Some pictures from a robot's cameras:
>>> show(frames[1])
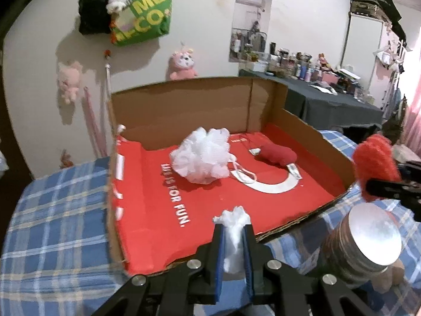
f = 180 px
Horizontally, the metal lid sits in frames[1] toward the right.
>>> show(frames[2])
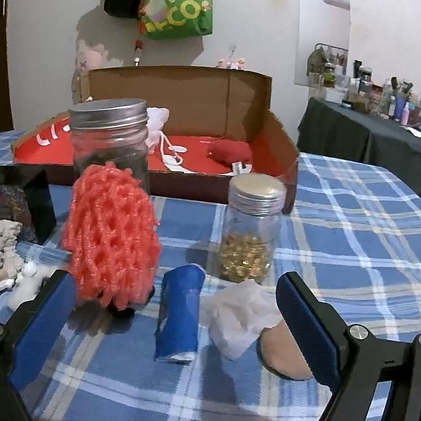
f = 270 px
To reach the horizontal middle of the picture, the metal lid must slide right.
